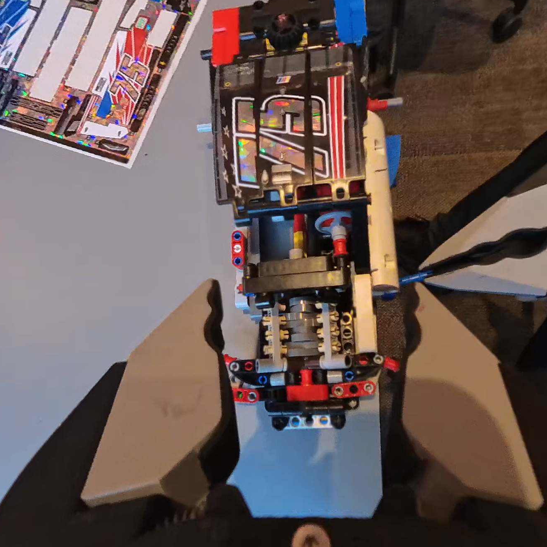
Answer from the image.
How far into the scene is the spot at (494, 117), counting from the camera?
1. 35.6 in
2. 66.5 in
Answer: 1
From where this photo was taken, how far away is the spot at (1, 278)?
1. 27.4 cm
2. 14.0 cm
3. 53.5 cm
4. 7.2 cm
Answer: 1
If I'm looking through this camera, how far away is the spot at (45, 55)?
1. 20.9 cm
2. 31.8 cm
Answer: 2
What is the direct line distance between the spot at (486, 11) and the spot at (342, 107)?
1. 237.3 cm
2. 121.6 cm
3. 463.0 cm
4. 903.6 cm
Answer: 2
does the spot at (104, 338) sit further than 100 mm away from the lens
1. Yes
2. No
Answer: 1
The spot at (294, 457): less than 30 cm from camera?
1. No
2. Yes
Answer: 2
